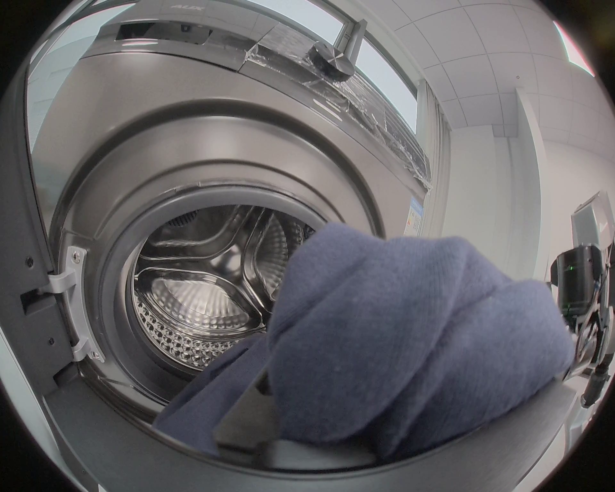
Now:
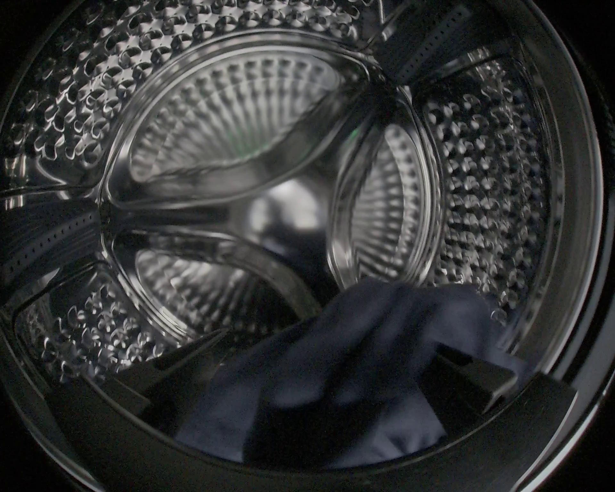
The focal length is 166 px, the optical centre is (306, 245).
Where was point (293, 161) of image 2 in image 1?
[227, 241]
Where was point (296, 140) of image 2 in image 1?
[228, 230]
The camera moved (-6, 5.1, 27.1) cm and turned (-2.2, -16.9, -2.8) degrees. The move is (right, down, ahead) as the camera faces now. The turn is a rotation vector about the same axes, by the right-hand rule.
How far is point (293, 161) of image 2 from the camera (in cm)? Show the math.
In image 1: (227, 241)
Lens distortion: small
Corrected for the turn = (227, 241) rotated by (2.2, 16.9, 2.8) degrees = (281, 233)
Parallax in y = 233 − 161 = 72 px
Pixels from centre = 233 − 245 = -12 px
Depth = (focal length × move down − pixels from centre × move ahead) / parallax = (166 × 5.1 − (-12) × 27.1) / 72 = (846.6 − (-325.2)) / 72 = 1171.8 / 72 = 16.3 cm
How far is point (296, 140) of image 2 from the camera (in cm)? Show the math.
In image 1: (228, 230)
Lens distortion: too large to triangulate
Estimated depth ≈ 15.3 cm
